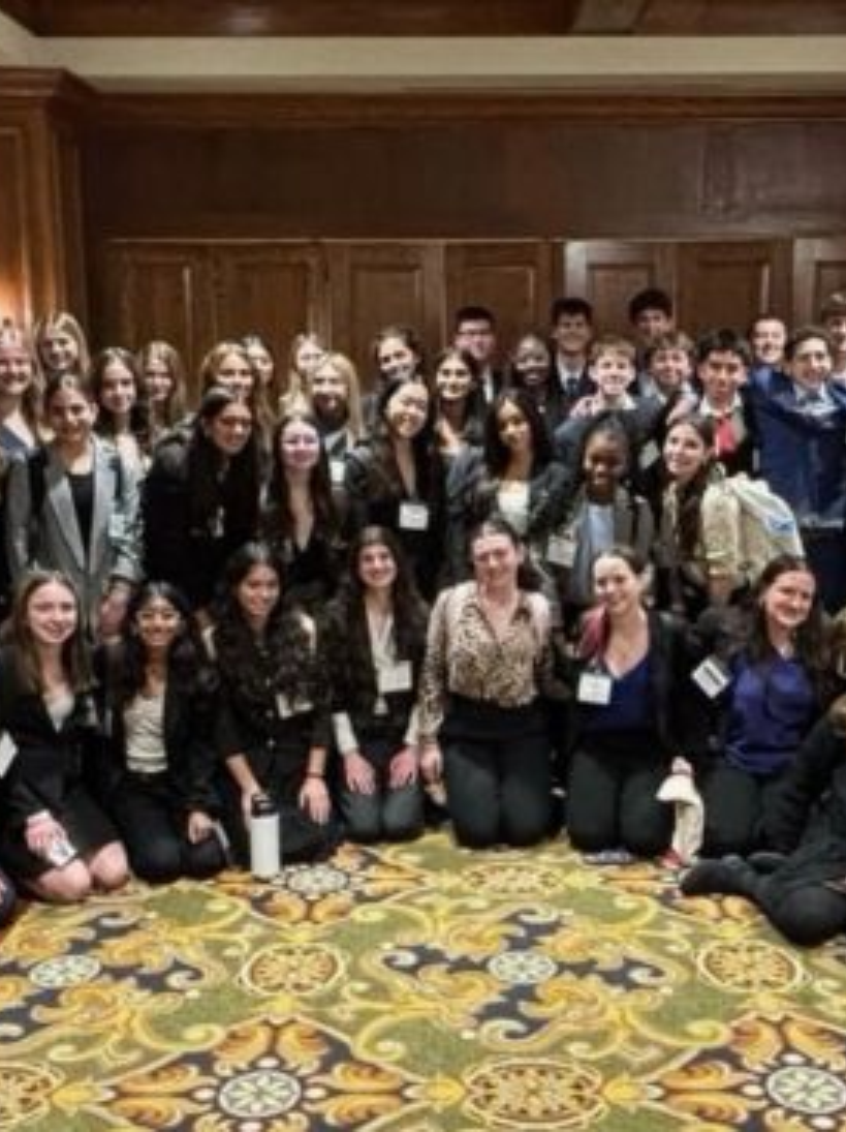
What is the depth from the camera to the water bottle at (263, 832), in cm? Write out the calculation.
Edges: (260, 794), (266, 879)
Actual size across the view ≈ 24.6 cm
Size in the image = √((266 − 260)² + (879 − 794)²) = 85 px
Focal length ≈ 1420 px
Distance from the camera = focal length × actual size / size in the image = 1420 × 24.6 / 85 = 411.0 cm
